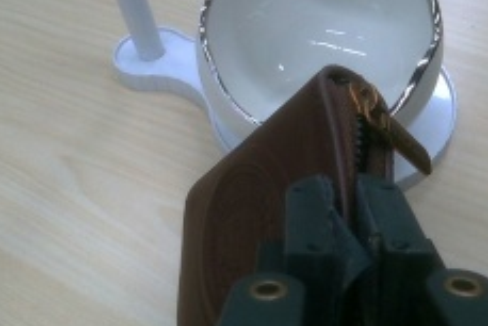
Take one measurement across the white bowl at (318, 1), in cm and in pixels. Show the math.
Actual span ≈ 12.2 cm
Edges: (197, 46), (438, 11)
Apparent span = √((438 - 197)² + (46 - 11)²) = 244 px
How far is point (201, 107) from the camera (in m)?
0.33
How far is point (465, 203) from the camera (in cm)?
27.7
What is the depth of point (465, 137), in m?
0.31
